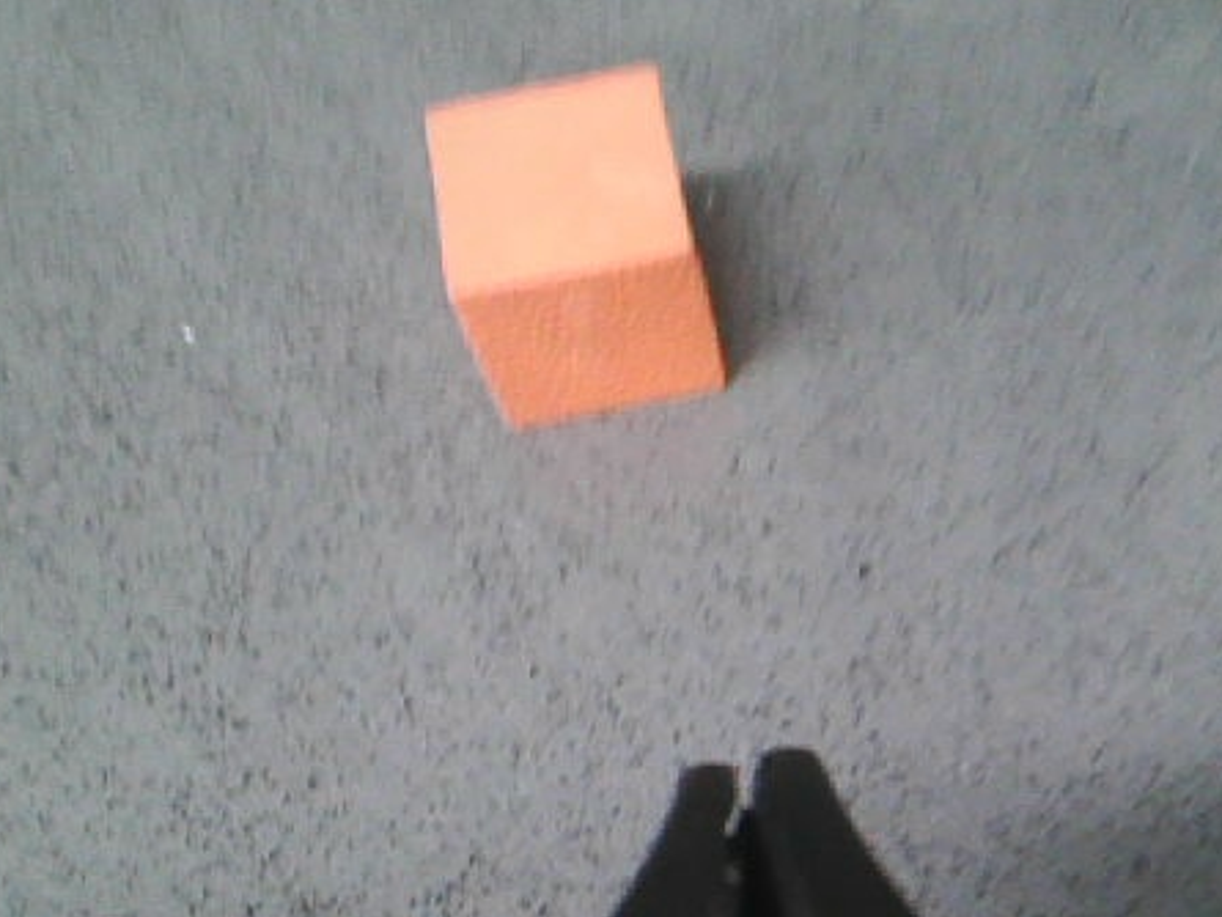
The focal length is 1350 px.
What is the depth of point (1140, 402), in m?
0.347
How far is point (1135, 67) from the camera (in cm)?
40.5
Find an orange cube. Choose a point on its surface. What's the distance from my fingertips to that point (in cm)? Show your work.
Where the fingertips would meet: pixel (780, 863), depth ≈ 11.7 cm
Orange cube: pixel (575, 284), depth ≈ 31.3 cm
Ahead = object depth − fingertip depth = 31.3 − 11.7 = 19.6 cm
Right of the fingertips ≈ -4.3 cm
Down from the fingertips ≈ -8.0 cm
Straight-line distance = √(ahead² + right² + down²) = √(19.6² + (-4.3)² + (-8.0)²) = 21.6 cm
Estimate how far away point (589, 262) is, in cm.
31.1
